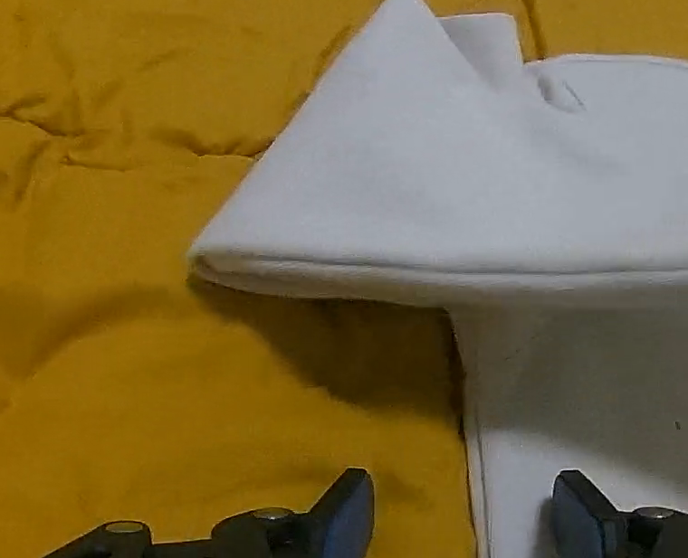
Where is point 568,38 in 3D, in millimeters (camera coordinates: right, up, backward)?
(130, 147, -370)

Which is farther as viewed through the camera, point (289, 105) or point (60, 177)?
point (289, 105)

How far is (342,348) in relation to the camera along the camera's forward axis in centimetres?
19.8

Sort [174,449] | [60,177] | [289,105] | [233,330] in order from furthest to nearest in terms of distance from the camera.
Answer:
[289,105], [60,177], [233,330], [174,449]

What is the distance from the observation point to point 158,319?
0.642 ft

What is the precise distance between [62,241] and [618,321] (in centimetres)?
18.2

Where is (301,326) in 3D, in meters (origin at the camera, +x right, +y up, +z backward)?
(-0.013, -0.014, -0.201)

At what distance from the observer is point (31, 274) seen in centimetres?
19.9

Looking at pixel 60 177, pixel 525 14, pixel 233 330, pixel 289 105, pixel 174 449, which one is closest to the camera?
pixel 174 449

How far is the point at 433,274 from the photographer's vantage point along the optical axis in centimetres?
16.5

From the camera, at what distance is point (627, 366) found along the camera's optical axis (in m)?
0.19

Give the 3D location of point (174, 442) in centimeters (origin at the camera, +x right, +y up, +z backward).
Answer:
(-4.6, -4.2, -17.2)

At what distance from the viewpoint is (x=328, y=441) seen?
17.5 cm

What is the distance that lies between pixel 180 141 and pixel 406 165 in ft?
0.32

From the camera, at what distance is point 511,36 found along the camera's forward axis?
30.7 centimetres

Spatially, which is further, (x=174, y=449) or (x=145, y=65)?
(x=145, y=65)

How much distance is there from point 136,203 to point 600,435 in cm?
16.7

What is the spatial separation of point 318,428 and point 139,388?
5.2 cm

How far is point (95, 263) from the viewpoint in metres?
0.20

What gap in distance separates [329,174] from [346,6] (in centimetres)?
17.4

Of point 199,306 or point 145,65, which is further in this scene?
point 145,65

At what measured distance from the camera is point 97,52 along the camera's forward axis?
0.29 m

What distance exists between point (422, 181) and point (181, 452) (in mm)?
105
